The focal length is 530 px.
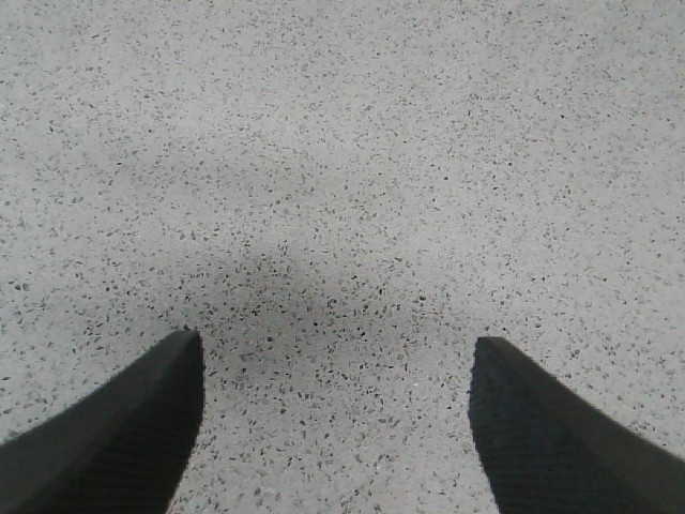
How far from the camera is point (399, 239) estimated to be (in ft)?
0.94

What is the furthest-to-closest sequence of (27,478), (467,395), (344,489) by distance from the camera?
(467,395)
(344,489)
(27,478)

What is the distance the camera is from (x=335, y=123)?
31.4 centimetres

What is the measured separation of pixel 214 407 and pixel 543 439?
19.0 centimetres

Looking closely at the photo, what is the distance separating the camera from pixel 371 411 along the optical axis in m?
0.25

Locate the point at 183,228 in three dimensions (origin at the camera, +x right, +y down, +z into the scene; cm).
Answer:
(-8.2, -0.8, 28.0)

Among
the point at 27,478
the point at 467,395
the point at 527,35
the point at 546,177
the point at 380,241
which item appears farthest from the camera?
the point at 527,35

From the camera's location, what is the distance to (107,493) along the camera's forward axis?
7.1 cm

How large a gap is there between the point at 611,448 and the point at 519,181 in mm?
253

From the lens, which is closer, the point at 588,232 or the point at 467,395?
the point at 467,395

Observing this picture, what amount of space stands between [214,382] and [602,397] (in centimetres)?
18.9

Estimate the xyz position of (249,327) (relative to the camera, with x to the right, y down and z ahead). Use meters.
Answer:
(-0.044, 0.041, 0.261)

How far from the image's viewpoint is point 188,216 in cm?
28.2

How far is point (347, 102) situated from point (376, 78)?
0.087ft

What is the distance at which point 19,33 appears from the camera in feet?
1.05

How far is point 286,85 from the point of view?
322mm

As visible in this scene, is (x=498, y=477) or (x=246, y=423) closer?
(x=498, y=477)

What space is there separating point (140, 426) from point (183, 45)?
294 millimetres

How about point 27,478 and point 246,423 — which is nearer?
point 27,478

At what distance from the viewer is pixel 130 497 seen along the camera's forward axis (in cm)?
8.0

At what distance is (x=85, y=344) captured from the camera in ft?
0.83

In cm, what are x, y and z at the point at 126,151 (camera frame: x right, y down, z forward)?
(-11.8, -5.2, 29.5)
